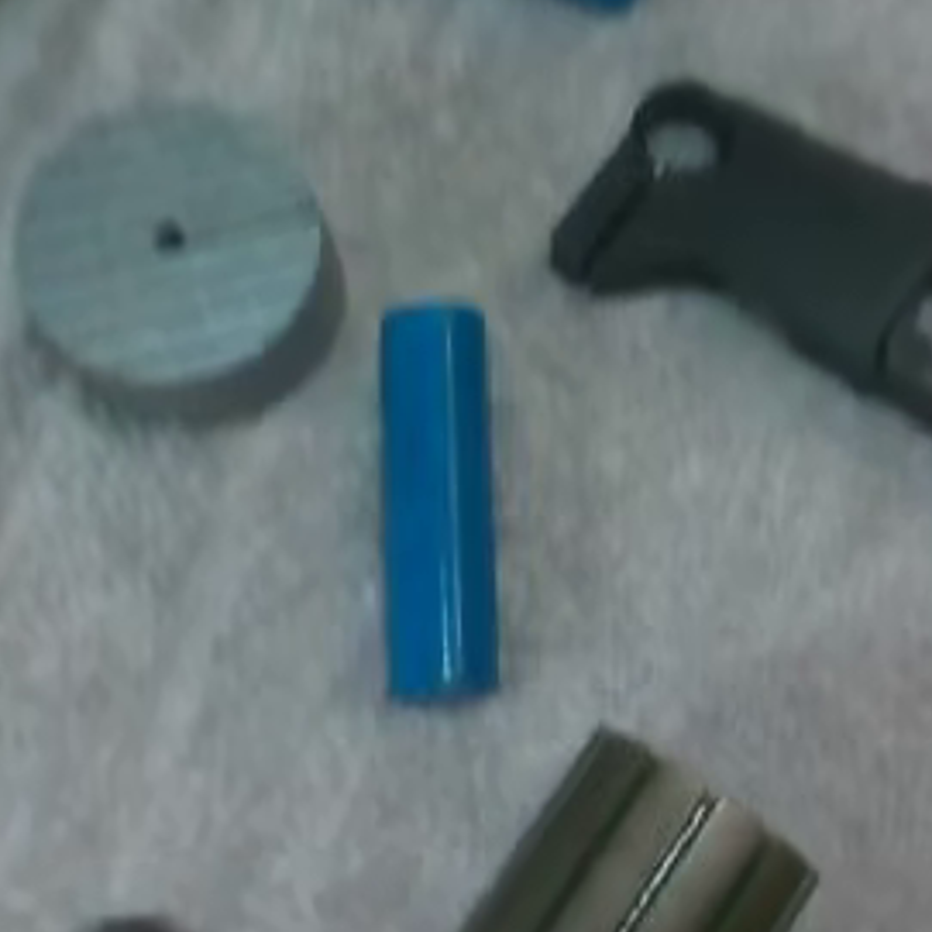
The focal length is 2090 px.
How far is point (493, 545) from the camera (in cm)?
33.7
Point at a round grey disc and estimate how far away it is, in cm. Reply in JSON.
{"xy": [180, 276], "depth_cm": 33.3}
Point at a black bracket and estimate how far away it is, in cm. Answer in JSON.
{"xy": [730, 201], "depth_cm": 35.2}
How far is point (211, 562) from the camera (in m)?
0.349
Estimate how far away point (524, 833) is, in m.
0.335
